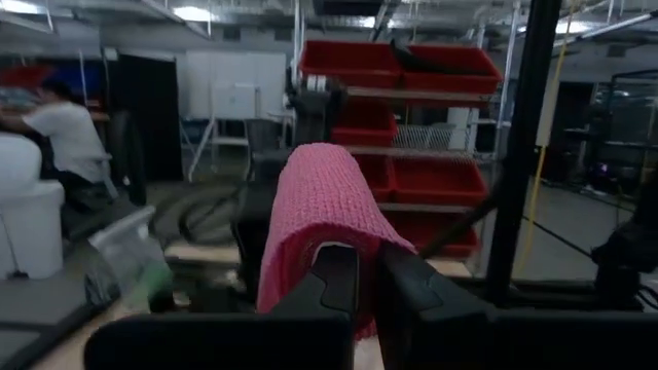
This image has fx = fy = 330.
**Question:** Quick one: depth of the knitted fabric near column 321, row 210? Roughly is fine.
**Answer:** 10 cm

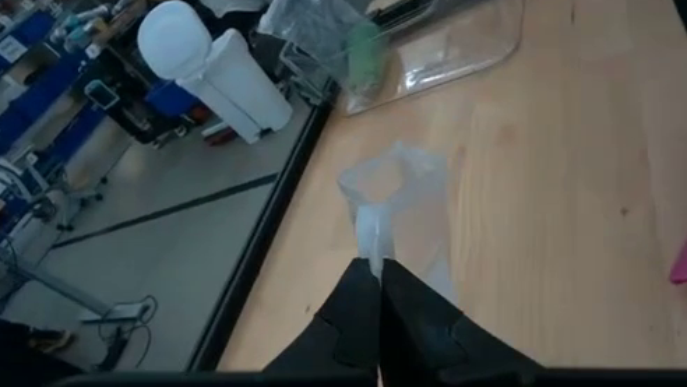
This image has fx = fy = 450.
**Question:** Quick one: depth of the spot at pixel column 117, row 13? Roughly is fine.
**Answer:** 323 cm

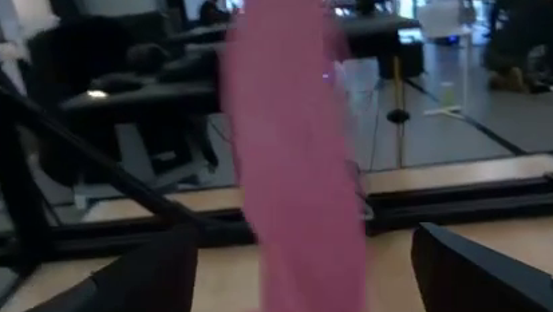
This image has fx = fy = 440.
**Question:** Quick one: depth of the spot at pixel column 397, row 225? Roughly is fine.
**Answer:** 54 cm

